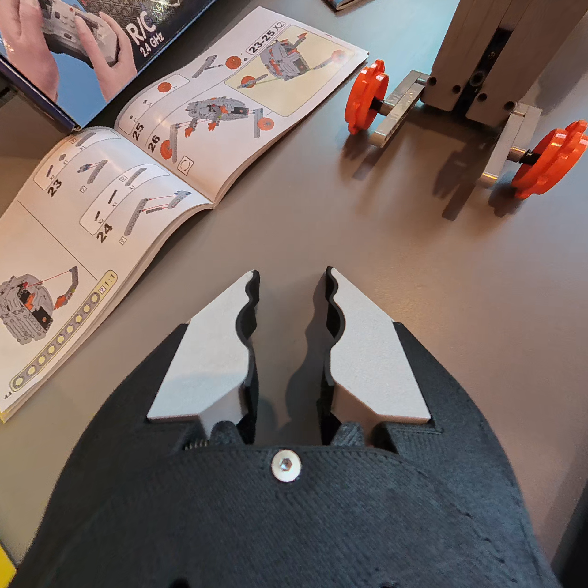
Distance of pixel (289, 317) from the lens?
15.0cm
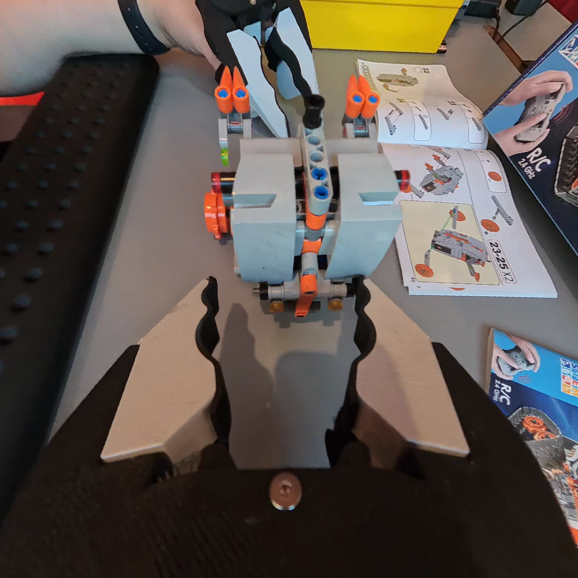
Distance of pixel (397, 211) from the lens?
11.1cm
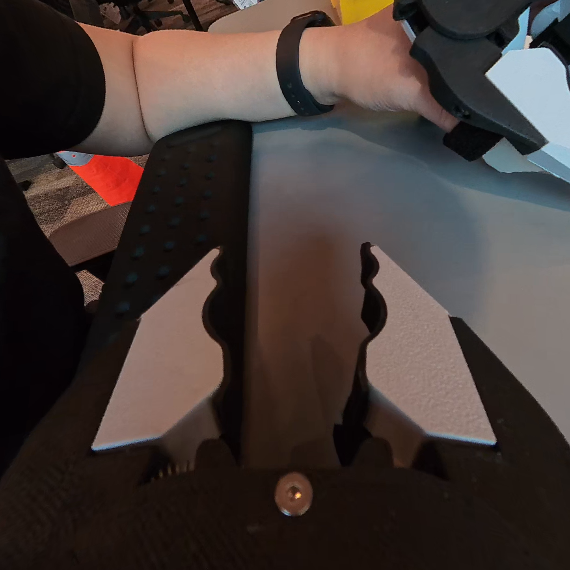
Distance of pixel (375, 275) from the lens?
10.8cm
